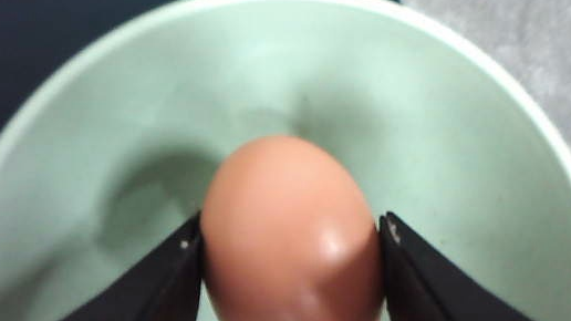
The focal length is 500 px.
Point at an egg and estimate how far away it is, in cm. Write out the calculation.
Pixel: (294, 258)
Edge pixels: (205, 261), (379, 250)
Size in pixels = √((379 − 205)² + (261 − 250)²) = 174 px
True size ≈ 4.0 cm
Distance = focal length × true size ÷ size in pixels = 500 × 4.0 ÷ 174 = 11.5 cm
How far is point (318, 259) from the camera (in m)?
0.11
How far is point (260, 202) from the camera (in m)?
0.11
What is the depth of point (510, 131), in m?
0.12
